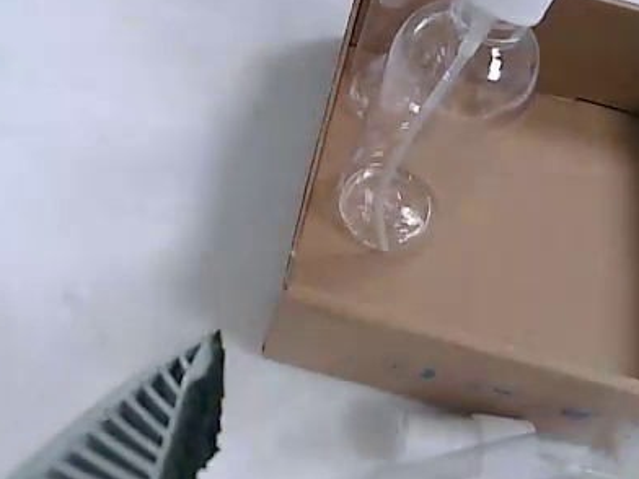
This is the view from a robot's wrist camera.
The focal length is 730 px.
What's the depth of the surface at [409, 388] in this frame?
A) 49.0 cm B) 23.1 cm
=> B
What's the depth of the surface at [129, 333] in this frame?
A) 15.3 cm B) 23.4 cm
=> B
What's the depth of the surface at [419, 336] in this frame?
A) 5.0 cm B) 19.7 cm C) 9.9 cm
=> B
